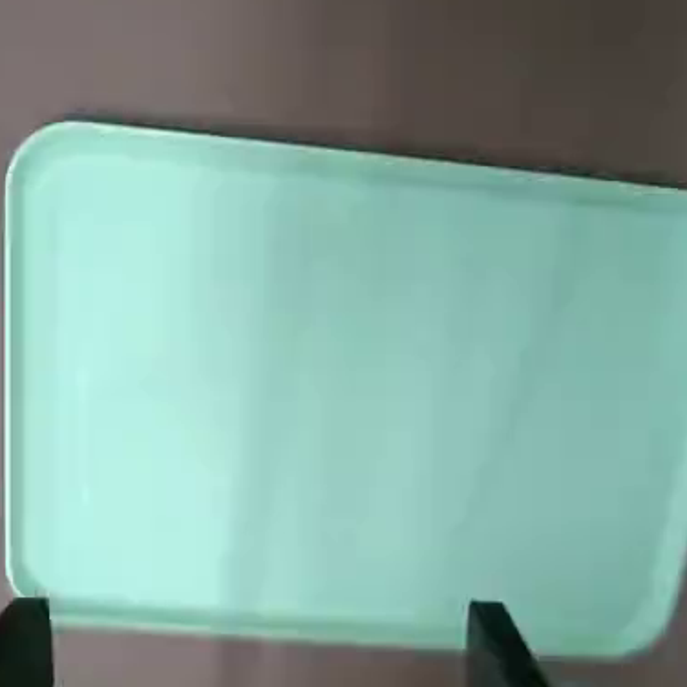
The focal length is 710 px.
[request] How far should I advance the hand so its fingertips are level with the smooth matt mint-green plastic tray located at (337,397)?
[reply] 23.2 centimetres
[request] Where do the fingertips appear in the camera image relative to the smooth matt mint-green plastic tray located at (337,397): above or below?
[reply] below
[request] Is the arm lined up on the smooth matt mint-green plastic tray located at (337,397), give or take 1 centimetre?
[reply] no
